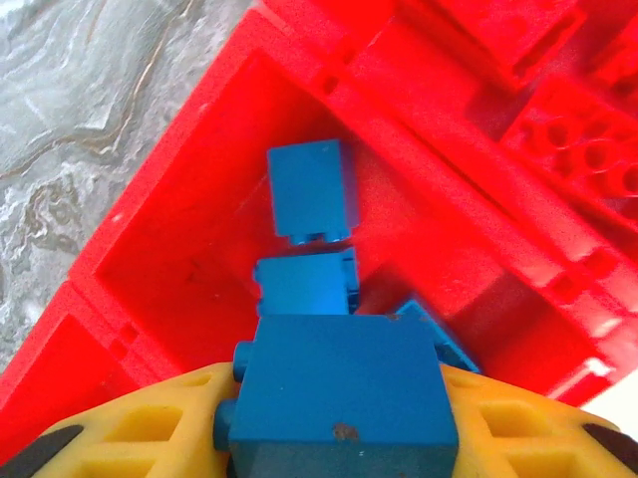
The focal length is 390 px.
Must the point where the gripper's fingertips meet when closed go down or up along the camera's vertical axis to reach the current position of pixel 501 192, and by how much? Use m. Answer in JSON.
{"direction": "up", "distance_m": 0.048}

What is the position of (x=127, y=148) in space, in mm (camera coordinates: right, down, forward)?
(-114, -53, 226)

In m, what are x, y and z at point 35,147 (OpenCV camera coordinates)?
(-0.182, -0.058, 0.244)

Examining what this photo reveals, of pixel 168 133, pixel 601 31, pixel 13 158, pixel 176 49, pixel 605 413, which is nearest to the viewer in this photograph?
pixel 168 133

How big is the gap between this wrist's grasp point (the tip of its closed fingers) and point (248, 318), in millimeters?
104

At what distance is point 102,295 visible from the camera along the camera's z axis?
0.466ft

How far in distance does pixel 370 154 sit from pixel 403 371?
0.135 metres

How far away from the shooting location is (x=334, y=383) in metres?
0.068

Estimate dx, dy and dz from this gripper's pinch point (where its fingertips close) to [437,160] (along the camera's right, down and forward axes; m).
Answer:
(0.030, -0.057, 0.016)

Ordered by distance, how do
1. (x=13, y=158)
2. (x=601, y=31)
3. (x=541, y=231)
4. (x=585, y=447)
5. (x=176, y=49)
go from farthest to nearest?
(x=13, y=158)
(x=176, y=49)
(x=601, y=31)
(x=541, y=231)
(x=585, y=447)

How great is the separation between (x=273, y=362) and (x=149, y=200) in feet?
0.298

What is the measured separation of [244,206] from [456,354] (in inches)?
4.92

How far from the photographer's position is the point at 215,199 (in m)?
0.176

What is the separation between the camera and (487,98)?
0.555 ft

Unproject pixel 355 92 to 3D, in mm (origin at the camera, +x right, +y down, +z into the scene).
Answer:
(9, -42, 112)

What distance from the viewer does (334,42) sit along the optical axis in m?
0.111

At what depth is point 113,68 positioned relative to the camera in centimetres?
22.3

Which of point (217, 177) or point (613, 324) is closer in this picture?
point (613, 324)

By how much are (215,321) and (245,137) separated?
0.080m

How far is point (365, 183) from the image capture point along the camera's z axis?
0.191 metres

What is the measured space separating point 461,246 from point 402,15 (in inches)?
4.24

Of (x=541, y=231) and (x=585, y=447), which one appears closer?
(x=585, y=447)

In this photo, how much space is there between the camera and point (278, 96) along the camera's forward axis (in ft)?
0.486

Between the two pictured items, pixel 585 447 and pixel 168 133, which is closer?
pixel 585 447

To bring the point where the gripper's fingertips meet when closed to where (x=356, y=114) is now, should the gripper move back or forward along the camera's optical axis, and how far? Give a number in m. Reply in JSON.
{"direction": "forward", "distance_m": 0.020}

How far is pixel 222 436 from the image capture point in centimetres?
7.0

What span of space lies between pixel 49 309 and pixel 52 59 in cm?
16.9
